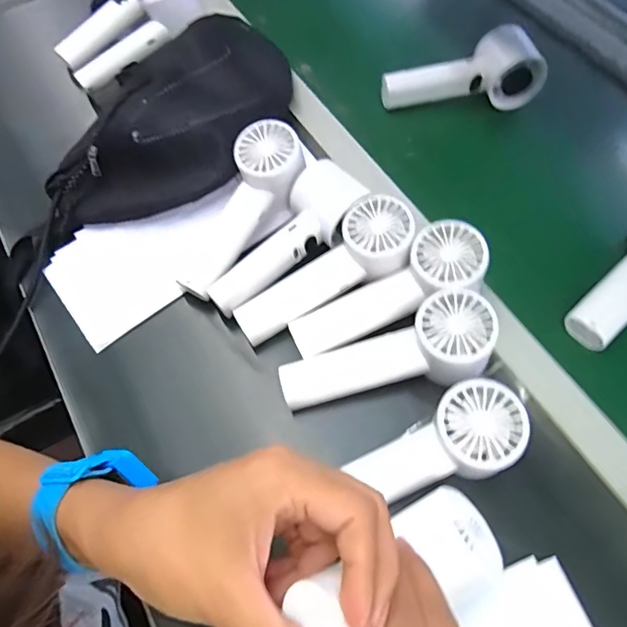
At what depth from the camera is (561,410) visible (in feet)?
1.170

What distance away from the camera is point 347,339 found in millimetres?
366

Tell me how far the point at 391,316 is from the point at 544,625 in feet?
0.710

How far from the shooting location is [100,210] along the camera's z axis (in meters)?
0.445

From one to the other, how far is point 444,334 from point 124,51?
456 mm

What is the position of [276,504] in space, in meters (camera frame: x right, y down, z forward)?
(-0.014, 0.072, 0.182)

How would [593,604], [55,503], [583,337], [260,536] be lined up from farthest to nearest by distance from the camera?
1. [583,337]
2. [593,604]
3. [55,503]
4. [260,536]

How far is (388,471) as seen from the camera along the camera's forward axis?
32.5 cm

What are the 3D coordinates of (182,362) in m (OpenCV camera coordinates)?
(-0.108, 0.040, 0.401)

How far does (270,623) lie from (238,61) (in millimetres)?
479

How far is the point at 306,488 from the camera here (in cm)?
18.3

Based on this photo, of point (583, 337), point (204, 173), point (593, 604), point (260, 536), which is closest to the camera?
point (260, 536)

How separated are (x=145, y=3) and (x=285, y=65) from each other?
0.530 ft

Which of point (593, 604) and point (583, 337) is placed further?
point (583, 337)

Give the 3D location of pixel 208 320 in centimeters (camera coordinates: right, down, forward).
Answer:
(-8.9, 0.6, 41.2)

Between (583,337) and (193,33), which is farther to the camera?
(193,33)

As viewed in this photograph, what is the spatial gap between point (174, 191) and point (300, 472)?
33.0 centimetres

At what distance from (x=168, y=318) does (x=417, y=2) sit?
658 millimetres

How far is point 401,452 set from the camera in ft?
1.073

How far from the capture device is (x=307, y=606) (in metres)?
0.186

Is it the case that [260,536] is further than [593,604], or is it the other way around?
[593,604]

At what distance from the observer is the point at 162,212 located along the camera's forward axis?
1.453 ft

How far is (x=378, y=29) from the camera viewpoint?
793 mm
